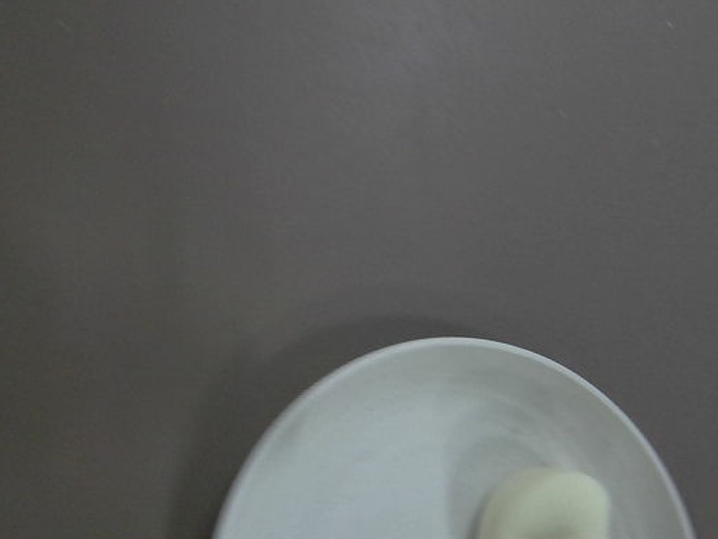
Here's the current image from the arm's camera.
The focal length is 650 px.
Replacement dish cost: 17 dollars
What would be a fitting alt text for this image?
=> A pale round dish holding a whitish object sits on a plain dark grey surface.
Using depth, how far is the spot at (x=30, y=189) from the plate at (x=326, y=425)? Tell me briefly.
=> Estimated: 15.1 cm.
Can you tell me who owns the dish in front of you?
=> No, I can't tell who owns the dish from a photo.
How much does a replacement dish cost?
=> 17 dollars
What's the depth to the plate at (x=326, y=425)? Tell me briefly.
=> Depth: 25.2 cm.
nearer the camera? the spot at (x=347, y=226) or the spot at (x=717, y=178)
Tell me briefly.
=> Looks like the spot at (x=347, y=226).
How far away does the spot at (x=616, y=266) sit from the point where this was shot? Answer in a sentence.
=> That's 30.8 cm.
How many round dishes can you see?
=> Just one
